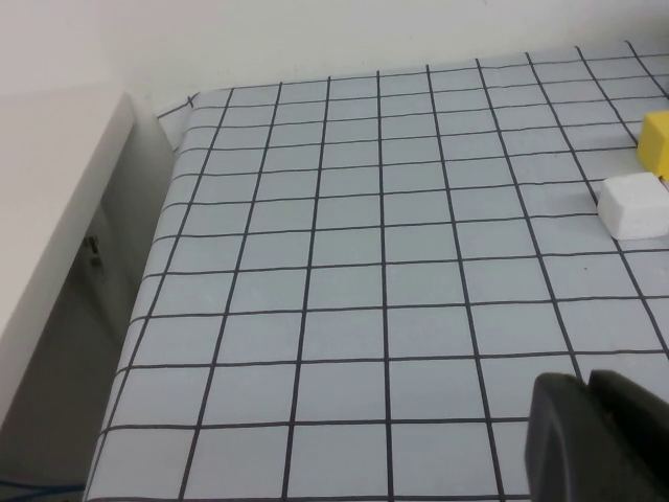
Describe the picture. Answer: A white surface with a black grid has a white block and a partly visible yellow object at its right side, with a dark gripper at the bottom right.
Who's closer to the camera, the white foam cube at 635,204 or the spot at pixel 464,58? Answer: The white foam cube at 635,204
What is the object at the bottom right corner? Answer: It is a dark gripper finger or jaw, partly in view.
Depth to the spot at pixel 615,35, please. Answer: Roughly 618 mm
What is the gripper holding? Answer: Nothing that can be seen.
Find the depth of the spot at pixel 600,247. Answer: Roughly 394 mm
